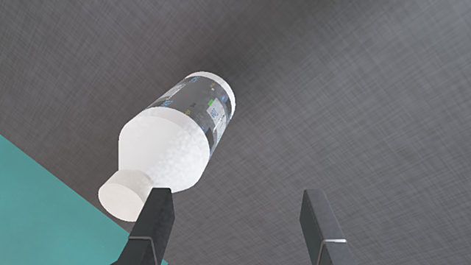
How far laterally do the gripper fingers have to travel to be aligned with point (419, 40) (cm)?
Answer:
Looks like 15.5 cm to the right.
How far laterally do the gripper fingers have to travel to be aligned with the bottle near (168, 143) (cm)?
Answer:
Looks like 4.6 cm to the left.
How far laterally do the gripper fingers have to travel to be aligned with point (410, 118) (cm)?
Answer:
Looks like 17.0 cm to the right.
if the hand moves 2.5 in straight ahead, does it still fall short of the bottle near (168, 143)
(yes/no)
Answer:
no
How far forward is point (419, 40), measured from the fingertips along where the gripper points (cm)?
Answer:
About 13.4 cm along the axis.
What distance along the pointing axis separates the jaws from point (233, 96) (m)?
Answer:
Approx. 0.167 m.
